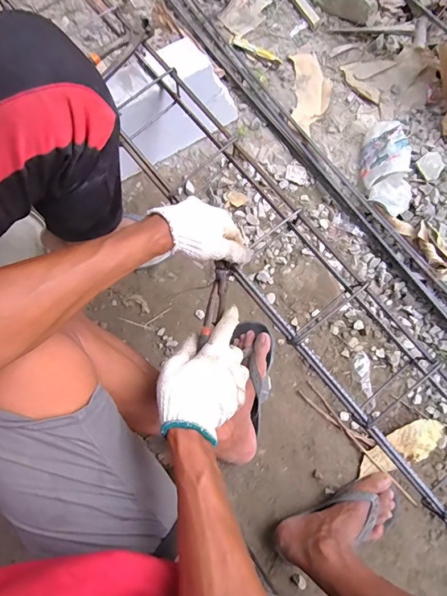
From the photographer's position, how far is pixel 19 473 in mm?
382

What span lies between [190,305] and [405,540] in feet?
2.077

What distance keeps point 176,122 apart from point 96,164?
1.472ft

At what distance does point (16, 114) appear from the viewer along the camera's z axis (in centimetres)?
28.5

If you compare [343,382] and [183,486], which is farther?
[343,382]

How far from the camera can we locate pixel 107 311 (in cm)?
76.2

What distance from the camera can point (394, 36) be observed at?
807 millimetres

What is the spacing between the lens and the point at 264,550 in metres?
0.681

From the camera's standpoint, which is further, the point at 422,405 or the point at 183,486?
the point at 422,405

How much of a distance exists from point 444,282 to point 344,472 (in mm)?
440

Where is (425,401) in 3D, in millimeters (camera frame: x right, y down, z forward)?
(422, 215, 710)

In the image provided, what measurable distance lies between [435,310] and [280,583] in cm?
62.1

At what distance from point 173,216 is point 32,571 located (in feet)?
1.127

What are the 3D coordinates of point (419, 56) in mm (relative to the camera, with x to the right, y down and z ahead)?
(467, -573, 784)

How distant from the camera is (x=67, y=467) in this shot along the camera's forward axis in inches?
15.62

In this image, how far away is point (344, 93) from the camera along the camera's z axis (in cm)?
81.5

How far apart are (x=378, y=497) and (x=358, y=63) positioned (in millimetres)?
981

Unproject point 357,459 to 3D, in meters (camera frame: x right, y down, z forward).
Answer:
(0.272, 0.325, 0.697)

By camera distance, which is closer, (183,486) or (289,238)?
(183,486)

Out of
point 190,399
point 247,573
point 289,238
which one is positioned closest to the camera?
point 247,573

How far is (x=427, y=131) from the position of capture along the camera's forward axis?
77.4cm

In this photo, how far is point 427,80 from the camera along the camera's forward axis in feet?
2.595

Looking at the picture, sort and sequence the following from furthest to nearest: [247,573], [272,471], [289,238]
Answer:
1. [289,238]
2. [272,471]
3. [247,573]
